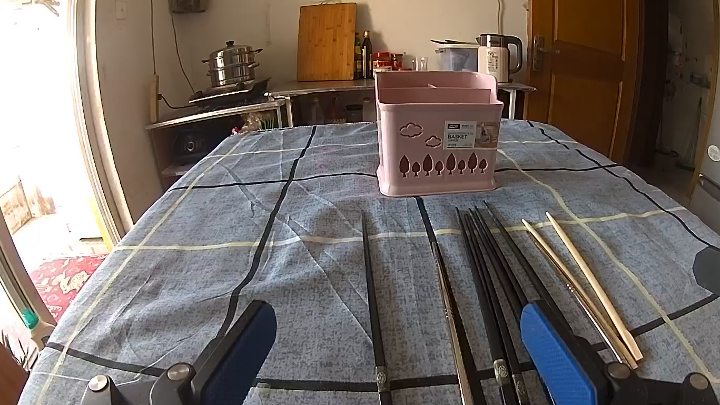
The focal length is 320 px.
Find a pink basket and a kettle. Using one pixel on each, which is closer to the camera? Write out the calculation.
Pink basket: at (436, 120), depth: about 35.4 cm
Kettle: at (492, 59), depth: about 128.4 cm
Depths: 35.4 < 128.4
Closer to the camera: pink basket
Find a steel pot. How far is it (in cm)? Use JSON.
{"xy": [232, 63], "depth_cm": 126.9}
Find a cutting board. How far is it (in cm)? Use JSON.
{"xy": [325, 28], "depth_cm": 149.6}
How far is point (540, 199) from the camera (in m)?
0.369
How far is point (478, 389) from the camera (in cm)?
16.4
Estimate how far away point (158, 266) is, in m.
0.256
